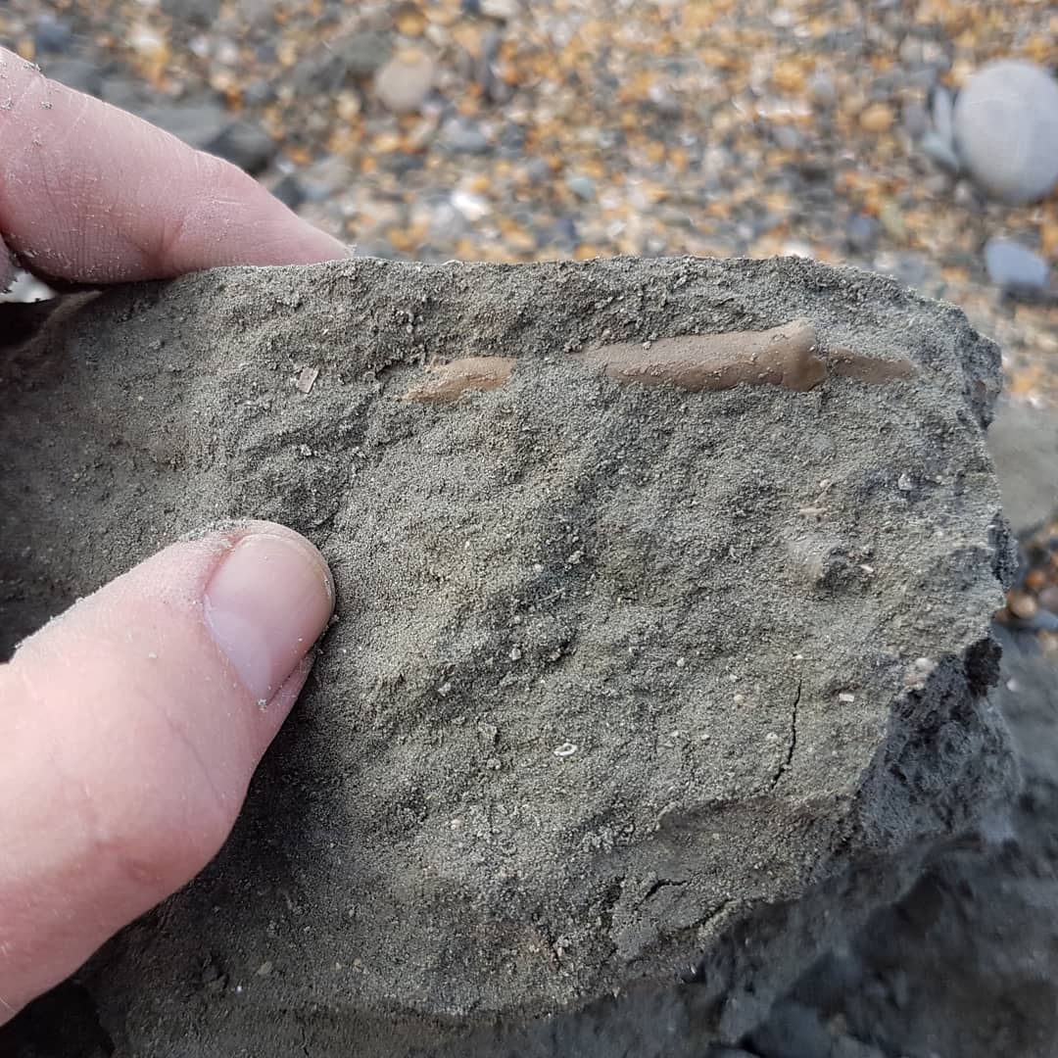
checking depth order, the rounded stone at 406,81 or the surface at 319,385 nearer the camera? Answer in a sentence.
Looking at the rounded stone at 406,81 and the surface at 319,385, what sits nearer the lens is the surface at 319,385.

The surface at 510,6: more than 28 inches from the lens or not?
nope

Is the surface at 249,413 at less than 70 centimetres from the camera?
yep

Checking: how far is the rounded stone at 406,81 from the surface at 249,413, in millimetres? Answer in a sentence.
The real-world distance between the rounded stone at 406,81 and the surface at 249,413 is approximately 200 millimetres.

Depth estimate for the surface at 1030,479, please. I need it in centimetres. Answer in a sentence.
The camera sees the surface at 1030,479 at a depth of 38.7 centimetres.

